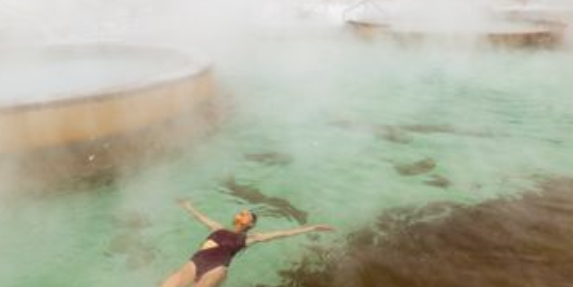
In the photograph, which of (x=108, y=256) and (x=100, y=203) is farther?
(x=100, y=203)

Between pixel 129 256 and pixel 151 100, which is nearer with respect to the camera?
pixel 129 256

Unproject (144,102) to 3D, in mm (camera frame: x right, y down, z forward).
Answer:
(-2010, -575, 6613)

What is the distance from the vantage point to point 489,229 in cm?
464

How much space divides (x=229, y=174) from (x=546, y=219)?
11.8ft

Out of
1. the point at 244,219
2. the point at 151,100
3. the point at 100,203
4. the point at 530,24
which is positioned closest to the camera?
the point at 244,219

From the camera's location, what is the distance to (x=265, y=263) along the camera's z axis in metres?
4.17

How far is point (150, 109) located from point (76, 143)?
1.13 meters

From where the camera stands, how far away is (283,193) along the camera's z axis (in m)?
5.68

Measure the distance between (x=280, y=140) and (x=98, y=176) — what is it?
2.85 meters

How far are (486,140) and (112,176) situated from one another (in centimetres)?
546

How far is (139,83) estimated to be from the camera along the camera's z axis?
21.9 feet

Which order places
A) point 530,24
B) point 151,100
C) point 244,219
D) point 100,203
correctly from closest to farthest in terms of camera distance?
point 244,219 → point 100,203 → point 151,100 → point 530,24

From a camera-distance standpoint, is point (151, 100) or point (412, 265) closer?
point (412, 265)

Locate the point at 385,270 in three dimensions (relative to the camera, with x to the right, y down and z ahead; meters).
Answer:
(0.80, 1.05, 3.94)

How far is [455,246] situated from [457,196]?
1.21 meters

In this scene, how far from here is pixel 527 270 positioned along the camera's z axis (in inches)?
155

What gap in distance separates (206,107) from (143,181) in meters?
2.72

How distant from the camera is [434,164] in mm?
6473

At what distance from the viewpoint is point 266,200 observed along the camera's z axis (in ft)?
18.1

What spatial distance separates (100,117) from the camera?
20.4ft

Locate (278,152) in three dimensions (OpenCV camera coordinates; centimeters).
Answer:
(-13, 13, 700)

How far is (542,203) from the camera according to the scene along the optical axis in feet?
17.1
